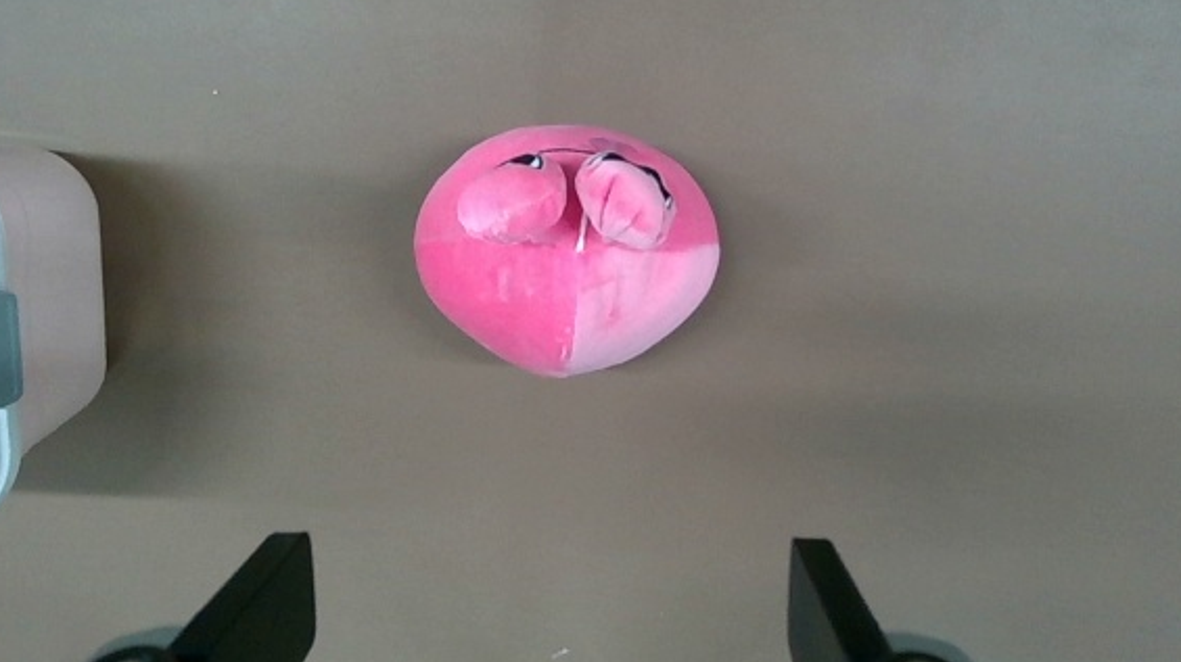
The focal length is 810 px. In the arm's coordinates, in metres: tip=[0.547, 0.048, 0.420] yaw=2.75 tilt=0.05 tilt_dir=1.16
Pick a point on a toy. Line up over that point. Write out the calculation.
Toy: pixel (563, 241)
Where the gripper would land: (589, 285)
Error right in the image: about -0.014 m
Error up in the image: about 0.026 m
Image right, in the arm's axes = (cos(yaw), sin(yaw)) = (cos(2.75), sin(2.75)) = (-0.924, 0.382)
Image up, in the arm's axes = (-sin(yaw), cos(yaw)) = (-0.382, -0.924)
Move = error right * image right + error up * image up = -0.014 * (-0.924, 0.382) + 0.026 * (-0.382, -0.924) = (0.003, -0.029) m
Target = tip + move = (0.547, 0.048) + (0.003, -0.029) = (0.550, 0.019) m
Distance to move = sqrt(0.003^2 + (-0.029)^2) = 0.029 m
Already lined up (within 0.02 m)? 0.029 >= 0.02, so no
